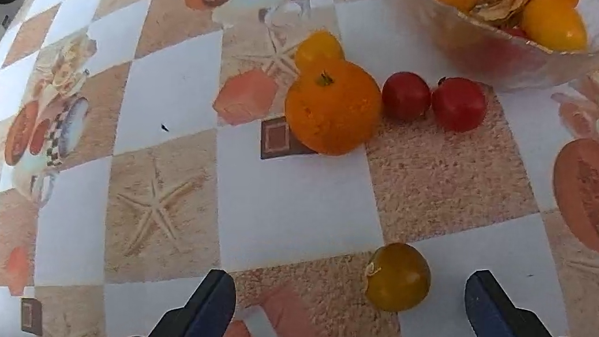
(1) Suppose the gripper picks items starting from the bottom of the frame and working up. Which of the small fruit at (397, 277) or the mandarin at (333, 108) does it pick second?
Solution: the mandarin
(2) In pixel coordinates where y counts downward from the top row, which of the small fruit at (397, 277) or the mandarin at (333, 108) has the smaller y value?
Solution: the mandarin
